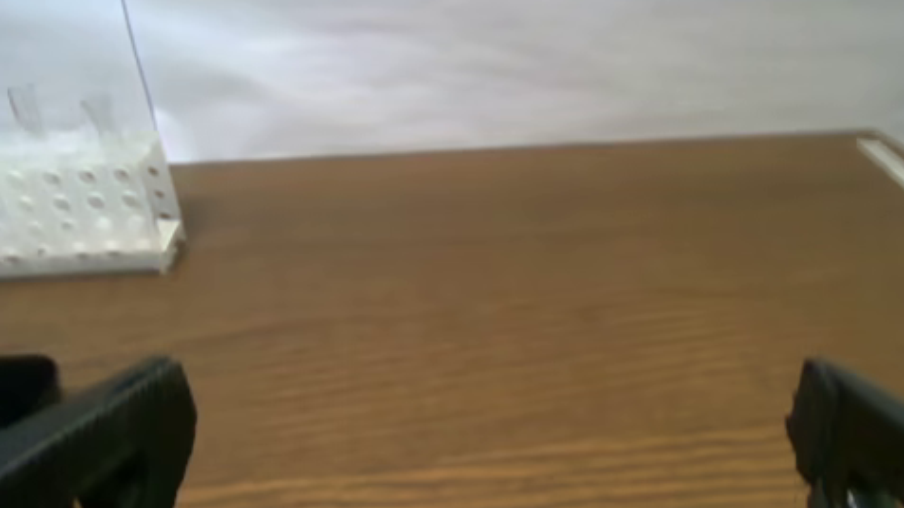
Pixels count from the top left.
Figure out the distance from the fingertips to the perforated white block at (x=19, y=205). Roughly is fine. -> 18 inches
